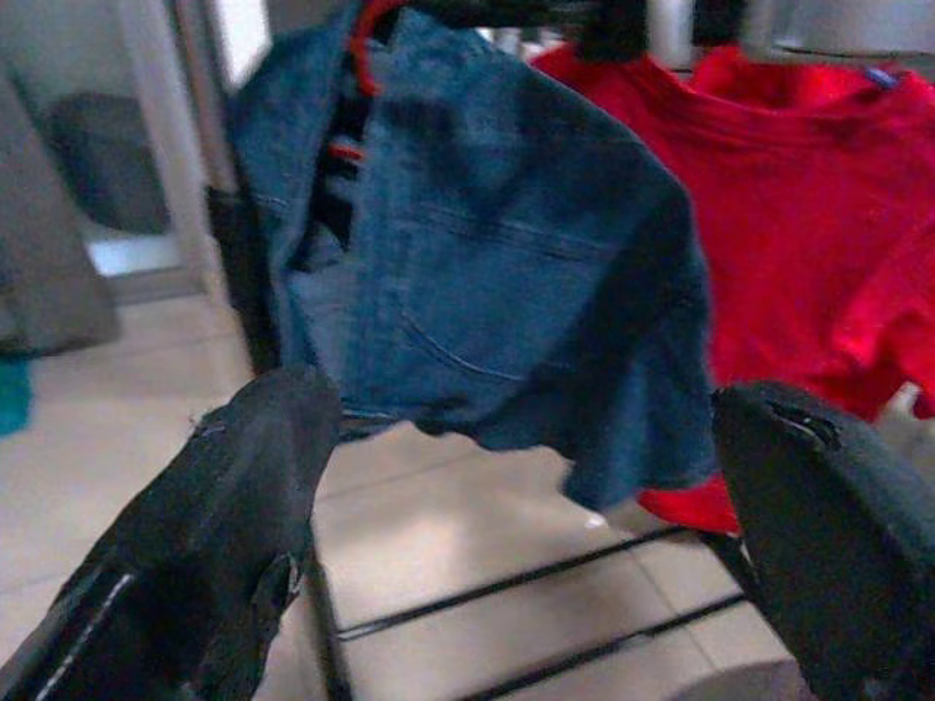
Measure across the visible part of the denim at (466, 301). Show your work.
Physical span ≈ 25.1 cm
Opposite edges: (419, 425), (552, 80)
Apparent span = √((552 - 419)² + (425 - 80)²) = 370 px
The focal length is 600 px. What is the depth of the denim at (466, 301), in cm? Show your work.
Depth = focal length × physical span / apparent span = 600 × 25.1 / 370 = 40.7 cm
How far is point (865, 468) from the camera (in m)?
0.068
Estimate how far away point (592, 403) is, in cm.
44.4
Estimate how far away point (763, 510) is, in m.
0.086
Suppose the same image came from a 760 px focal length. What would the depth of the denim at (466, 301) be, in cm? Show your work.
Depth = focal length × physical span / apparent span = 760 × 25.1 / 370 = 51.6 cm
